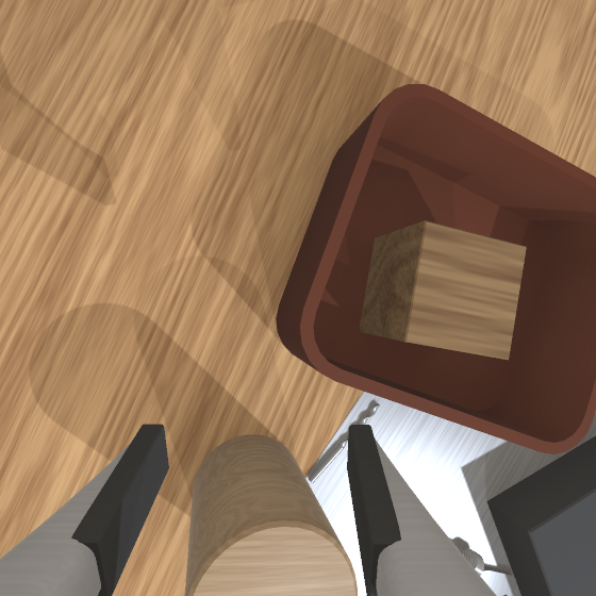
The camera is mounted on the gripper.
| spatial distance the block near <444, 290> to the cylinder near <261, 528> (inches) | 4 |
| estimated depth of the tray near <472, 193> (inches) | 8 |
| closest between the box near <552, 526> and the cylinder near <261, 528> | cylinder |
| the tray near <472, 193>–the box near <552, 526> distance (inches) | 7 |
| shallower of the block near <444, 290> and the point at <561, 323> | block near <444, 290> |
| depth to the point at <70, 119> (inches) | 6 |
